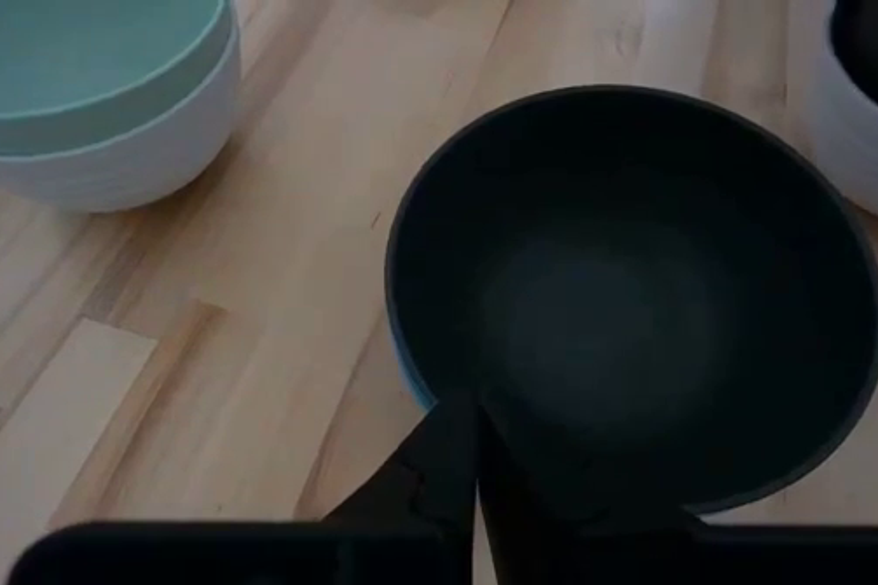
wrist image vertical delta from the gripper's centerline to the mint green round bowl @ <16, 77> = 75 millimetres up.
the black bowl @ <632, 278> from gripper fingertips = 136 millimetres.
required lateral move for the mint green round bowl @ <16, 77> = Left.
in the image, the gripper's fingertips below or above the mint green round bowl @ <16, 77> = Below.
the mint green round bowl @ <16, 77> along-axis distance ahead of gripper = 211 millimetres.
